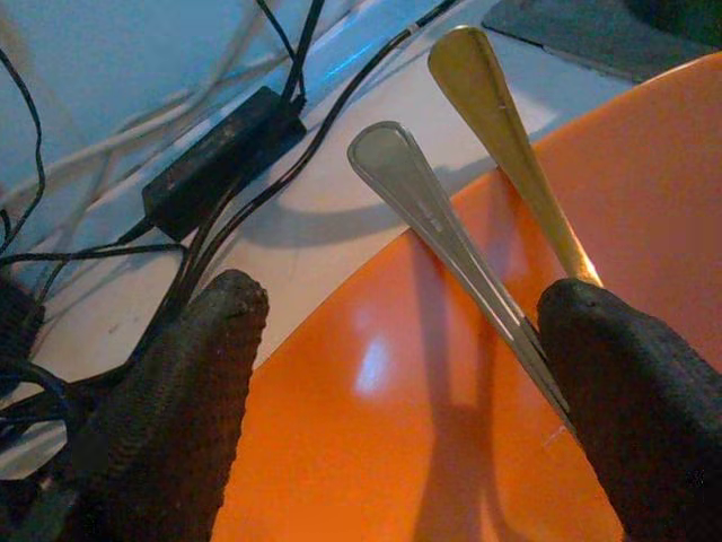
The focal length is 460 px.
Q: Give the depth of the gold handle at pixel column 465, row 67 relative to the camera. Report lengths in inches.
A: 5 in.
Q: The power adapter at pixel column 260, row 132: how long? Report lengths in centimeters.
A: 14 cm.
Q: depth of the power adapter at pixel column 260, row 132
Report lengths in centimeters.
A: 35 cm.
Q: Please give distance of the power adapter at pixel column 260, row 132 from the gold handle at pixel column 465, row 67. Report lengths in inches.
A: 10 in.
